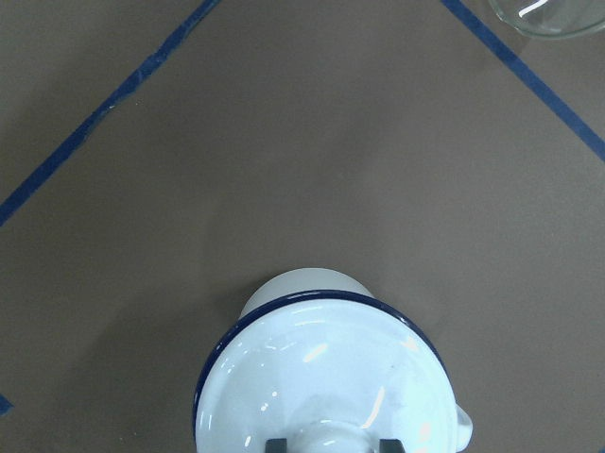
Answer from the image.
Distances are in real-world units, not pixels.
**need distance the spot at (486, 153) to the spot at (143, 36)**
About 23.9 centimeters

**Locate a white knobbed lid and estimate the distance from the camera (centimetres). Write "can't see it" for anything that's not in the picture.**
(321, 377), 16.9 centimeters

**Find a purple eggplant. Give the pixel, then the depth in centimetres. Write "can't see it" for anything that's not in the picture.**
can't see it

